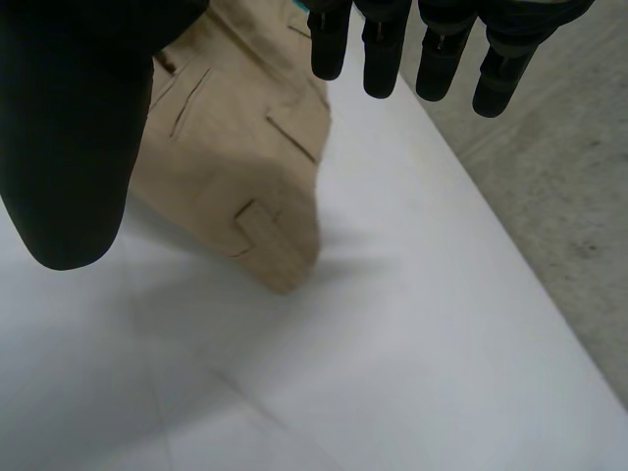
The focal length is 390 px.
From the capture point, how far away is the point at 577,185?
0.502 m

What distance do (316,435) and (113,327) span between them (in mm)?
100

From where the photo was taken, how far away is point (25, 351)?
124 mm

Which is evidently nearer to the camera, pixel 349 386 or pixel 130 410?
pixel 130 410

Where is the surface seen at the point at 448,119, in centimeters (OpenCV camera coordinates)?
(22.5, -18.4, 62.7)

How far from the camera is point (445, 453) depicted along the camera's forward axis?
219 mm

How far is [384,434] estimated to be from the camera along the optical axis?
0.199 m

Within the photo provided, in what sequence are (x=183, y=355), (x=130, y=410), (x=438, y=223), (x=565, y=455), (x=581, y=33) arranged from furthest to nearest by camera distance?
1. (x=581, y=33)
2. (x=438, y=223)
3. (x=565, y=455)
4. (x=183, y=355)
5. (x=130, y=410)

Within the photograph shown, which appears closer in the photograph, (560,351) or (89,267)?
(89,267)

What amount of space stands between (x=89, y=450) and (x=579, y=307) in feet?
1.858

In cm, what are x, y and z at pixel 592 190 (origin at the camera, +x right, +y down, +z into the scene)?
(36.2, -5.3, 49.1)

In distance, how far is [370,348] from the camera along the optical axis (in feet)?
0.750

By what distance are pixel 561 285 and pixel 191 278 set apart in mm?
517

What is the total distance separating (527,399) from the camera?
31.4 cm

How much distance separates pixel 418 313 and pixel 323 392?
0.119m

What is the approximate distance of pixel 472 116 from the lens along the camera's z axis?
1.967 feet

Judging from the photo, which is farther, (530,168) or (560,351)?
(530,168)

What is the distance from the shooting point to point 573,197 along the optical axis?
0.505m

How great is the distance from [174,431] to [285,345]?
6.6 centimetres

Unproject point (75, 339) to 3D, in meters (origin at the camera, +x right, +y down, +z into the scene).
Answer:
(-0.083, 0.038, 0.135)

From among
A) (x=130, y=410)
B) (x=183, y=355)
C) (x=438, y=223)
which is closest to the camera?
(x=130, y=410)

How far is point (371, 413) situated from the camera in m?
0.201

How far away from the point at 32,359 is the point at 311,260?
0.149 meters
